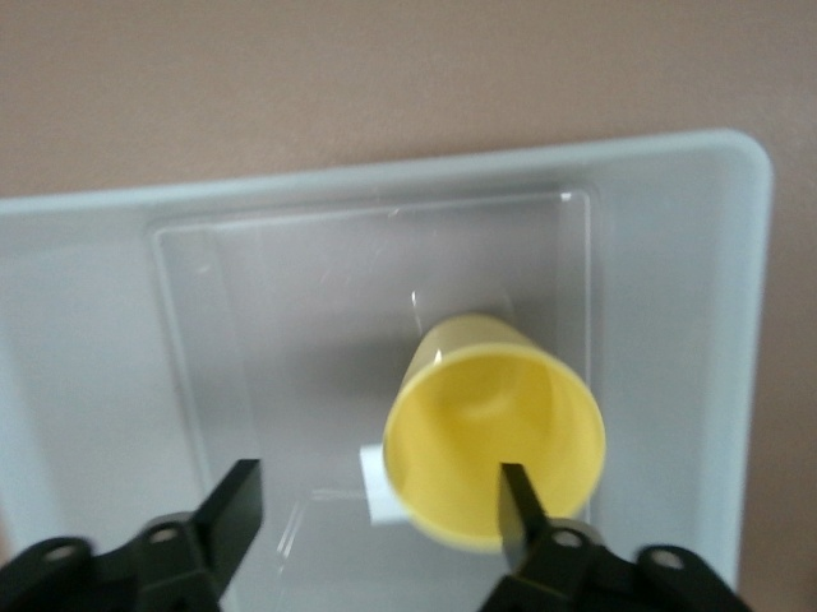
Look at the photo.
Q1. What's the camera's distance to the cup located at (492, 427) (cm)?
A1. 24.2 cm.

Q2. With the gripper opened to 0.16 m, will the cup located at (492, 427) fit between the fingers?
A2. Yep.

